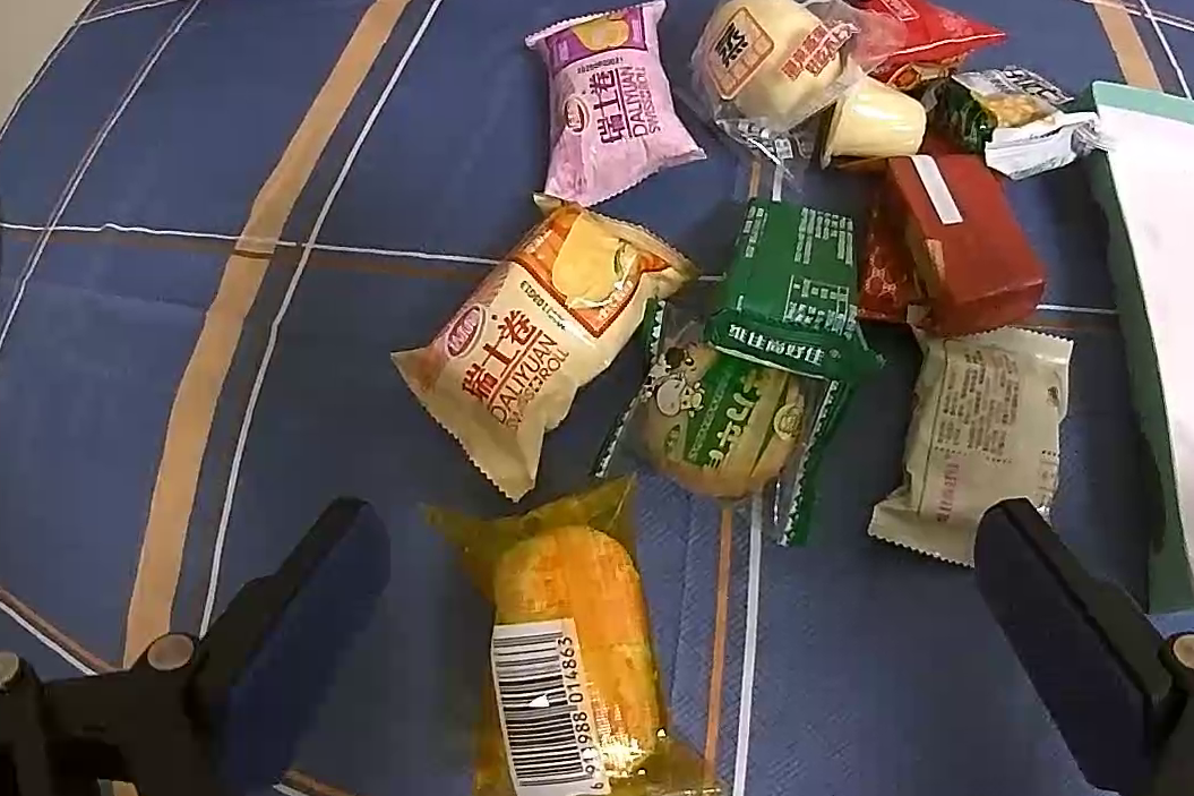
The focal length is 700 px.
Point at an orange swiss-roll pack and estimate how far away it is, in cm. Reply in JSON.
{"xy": [540, 349], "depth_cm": 21.5}
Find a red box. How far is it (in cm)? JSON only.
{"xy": [959, 241], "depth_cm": 21.8}
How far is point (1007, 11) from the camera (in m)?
0.333
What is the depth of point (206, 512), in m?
0.219
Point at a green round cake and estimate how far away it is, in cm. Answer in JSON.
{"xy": [721, 422], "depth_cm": 21.0}
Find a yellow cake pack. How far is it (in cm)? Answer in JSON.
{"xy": [568, 649], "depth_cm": 16.1}
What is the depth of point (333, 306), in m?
0.261
